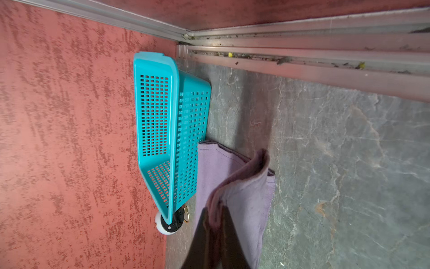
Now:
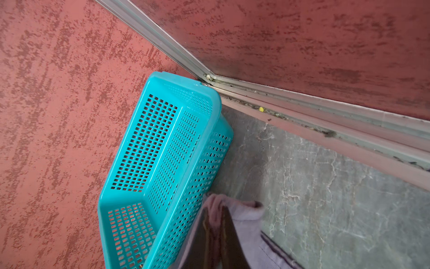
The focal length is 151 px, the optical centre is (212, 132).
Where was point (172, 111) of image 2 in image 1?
[164, 82]
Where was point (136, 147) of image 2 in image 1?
[148, 121]
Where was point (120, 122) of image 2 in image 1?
[128, 106]
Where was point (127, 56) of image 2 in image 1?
[108, 49]
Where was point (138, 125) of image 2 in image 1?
[142, 104]
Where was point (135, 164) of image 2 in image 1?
[153, 134]
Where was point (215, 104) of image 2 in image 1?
[173, 70]
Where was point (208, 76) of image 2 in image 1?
[186, 35]
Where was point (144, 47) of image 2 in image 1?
[118, 34]
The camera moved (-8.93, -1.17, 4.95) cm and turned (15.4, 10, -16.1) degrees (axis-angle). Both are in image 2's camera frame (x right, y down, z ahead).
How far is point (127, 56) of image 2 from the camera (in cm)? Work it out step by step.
Match in image 1: (108, 49)
Lens distortion: small, but non-square pixels can throw off triangulation
Depth by eye ≈ 33.0 cm
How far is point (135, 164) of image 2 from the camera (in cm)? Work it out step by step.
Match in image 1: (153, 134)
Lens distortion: small
With the camera's turn undone = (153, 134) rotated by (-15.4, -10, 16.1) degrees = (114, 155)
Shift in x = 114 - 135 = -21 px
Pixels from centre = 114 - 212 = -98 px
Depth = (focal length · move right - pixels from centre · move ahead) / shift = (151 · (-8.93) - (-98) · 4.95) / (-21) = (-1348.43 - (-485.1)) / (-21) = -863.33 / (-21) = 41.1 cm
